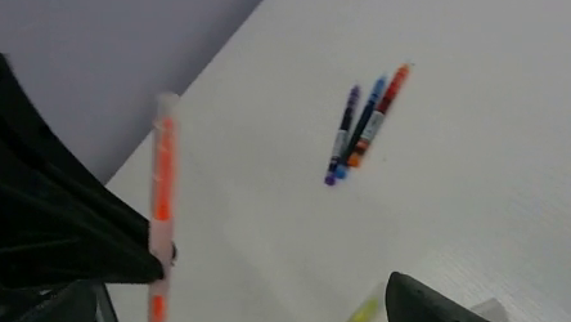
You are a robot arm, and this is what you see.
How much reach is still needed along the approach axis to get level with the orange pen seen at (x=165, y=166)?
2.6 in or so.
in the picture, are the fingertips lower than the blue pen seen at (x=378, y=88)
Yes.
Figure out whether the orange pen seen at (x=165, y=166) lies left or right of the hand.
Pretty sure it's left.
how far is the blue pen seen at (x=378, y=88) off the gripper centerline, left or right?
Around 5.1 in to the right.
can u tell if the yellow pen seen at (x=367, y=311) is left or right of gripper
Right.
